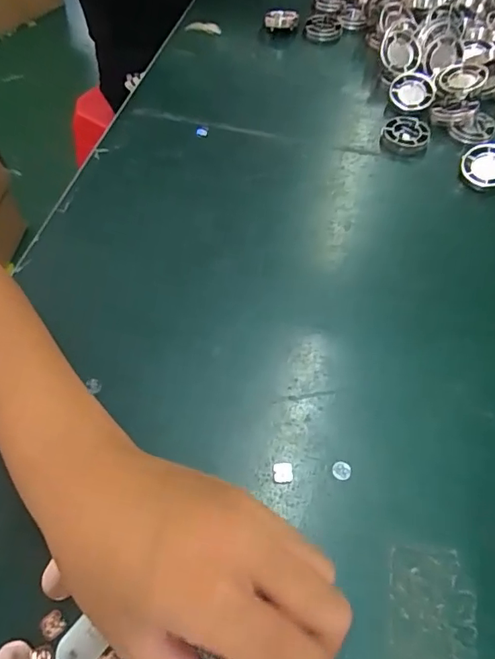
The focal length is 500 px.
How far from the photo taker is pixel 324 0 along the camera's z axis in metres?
0.548

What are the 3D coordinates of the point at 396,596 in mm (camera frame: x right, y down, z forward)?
(73, 131, 245)

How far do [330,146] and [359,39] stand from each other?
0.613 ft

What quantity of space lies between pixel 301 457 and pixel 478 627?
114 millimetres

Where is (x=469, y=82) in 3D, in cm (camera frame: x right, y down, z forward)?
(19.6, -21.9, 45.0)

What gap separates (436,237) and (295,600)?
0.282 meters

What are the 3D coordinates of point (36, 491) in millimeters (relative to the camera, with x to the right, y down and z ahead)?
(-89, 68, 206)

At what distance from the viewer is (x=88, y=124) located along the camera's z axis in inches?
35.35

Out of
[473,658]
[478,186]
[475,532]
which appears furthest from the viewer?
[478,186]

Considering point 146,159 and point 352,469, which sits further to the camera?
point 146,159

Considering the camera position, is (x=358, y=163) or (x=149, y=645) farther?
(x=358, y=163)

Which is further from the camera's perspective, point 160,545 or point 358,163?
point 358,163

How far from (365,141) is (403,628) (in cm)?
36.1

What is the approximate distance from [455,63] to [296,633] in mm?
497

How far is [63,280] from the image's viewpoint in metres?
0.403

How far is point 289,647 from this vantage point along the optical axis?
16.4 cm

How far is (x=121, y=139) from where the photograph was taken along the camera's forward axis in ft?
1.374

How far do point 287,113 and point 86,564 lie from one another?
39.0 cm

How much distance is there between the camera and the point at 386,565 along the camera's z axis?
0.828 feet

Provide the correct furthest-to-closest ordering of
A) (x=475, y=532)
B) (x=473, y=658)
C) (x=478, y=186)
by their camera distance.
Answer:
(x=478, y=186) → (x=475, y=532) → (x=473, y=658)

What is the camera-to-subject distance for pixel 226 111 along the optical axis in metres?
0.447

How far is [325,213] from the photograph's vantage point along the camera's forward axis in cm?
37.8

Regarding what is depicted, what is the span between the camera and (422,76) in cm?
45.8
